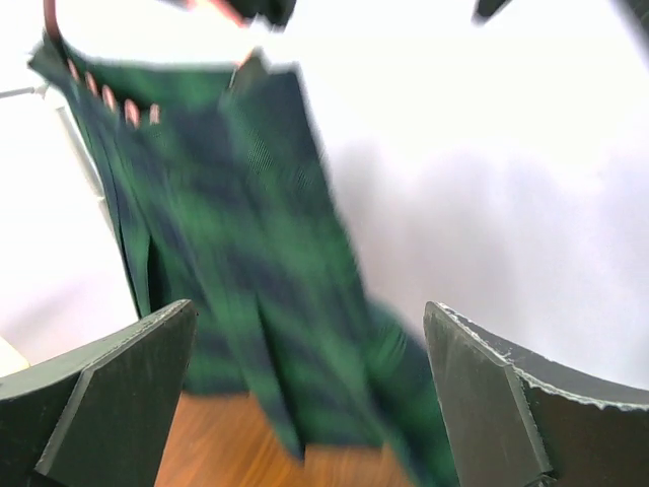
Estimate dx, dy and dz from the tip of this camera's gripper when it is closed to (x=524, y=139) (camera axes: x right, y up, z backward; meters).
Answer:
(0.219, 0.141, -0.279)

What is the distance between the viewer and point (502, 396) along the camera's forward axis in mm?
84

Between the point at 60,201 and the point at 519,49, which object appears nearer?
the point at 519,49

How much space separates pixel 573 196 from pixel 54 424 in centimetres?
49.5

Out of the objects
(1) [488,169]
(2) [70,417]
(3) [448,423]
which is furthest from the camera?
(1) [488,169]

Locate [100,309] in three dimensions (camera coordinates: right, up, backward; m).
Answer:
(-0.487, -0.134, -0.829)

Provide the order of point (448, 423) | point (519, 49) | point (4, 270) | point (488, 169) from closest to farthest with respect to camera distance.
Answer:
point (448, 423) < point (519, 49) < point (488, 169) < point (4, 270)

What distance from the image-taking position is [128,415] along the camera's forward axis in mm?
98

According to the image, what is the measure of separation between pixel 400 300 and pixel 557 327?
220 millimetres

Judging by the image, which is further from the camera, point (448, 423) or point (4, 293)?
point (4, 293)

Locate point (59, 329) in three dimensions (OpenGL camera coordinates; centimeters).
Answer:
(-52.4, -15.9, -75.4)

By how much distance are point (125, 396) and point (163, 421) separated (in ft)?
0.091

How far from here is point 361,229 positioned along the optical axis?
58.1 cm

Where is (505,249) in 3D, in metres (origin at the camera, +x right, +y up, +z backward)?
(0.223, -0.003, -0.502)

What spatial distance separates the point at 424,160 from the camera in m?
0.486

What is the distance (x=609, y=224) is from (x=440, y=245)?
0.633ft

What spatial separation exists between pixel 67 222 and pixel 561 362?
886 millimetres

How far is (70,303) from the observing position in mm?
770

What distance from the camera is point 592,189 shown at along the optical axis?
426mm

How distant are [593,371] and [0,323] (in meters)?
0.945

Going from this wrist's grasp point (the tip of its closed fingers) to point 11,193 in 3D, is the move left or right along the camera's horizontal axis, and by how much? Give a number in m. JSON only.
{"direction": "left", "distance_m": 0.534}

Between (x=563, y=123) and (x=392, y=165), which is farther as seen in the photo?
(x=392, y=165)

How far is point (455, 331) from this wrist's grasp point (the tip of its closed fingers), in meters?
0.056

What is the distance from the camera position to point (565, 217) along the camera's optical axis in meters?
0.453

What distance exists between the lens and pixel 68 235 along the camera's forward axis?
29.67 inches

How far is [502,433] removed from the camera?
84 mm

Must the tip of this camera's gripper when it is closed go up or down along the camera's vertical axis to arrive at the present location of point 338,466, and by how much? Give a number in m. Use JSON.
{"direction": "down", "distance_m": 0.292}
